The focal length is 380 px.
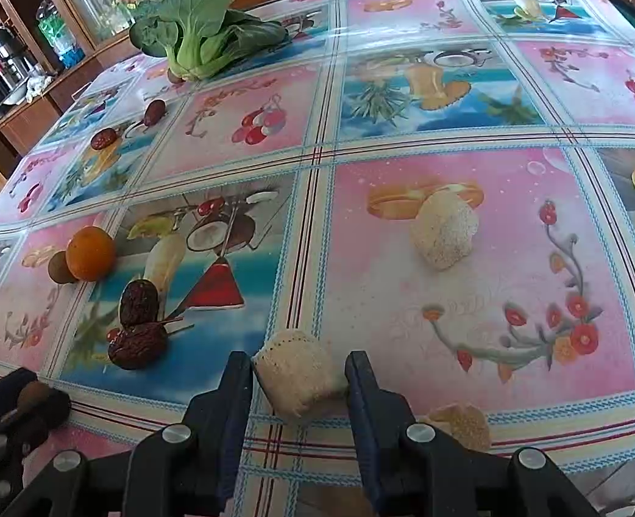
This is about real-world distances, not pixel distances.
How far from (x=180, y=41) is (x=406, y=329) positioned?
0.338 metres

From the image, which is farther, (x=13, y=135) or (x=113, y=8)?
(x=13, y=135)

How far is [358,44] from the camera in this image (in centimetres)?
28.9

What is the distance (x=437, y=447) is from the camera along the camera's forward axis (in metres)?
0.071

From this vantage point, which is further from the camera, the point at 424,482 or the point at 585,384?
the point at 585,384

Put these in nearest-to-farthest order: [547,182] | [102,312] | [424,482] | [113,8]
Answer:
1. [424,482]
2. [547,182]
3. [102,312]
4. [113,8]

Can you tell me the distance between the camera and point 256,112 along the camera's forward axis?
25.6 centimetres

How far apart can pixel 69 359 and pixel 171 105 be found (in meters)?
0.258

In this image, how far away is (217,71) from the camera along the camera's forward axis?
1.087ft

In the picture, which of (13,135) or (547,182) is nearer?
(547,182)

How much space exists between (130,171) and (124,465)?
25.2 cm

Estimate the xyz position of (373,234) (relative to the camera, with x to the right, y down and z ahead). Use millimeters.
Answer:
(24, -10, 160)

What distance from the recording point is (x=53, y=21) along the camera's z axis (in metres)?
0.909

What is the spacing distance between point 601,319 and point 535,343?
3.0 centimetres

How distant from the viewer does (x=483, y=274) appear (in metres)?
0.134

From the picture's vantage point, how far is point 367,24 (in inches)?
12.32

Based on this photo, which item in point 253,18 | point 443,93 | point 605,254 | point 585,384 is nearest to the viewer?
point 585,384

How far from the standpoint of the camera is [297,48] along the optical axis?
0.318m

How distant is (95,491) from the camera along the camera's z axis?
0.058 meters

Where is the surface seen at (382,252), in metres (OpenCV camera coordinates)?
(0.027, -0.003, 0.153)

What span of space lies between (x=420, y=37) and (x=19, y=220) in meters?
0.424

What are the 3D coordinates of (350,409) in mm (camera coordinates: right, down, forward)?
(9, 42, 98)

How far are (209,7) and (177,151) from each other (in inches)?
6.23
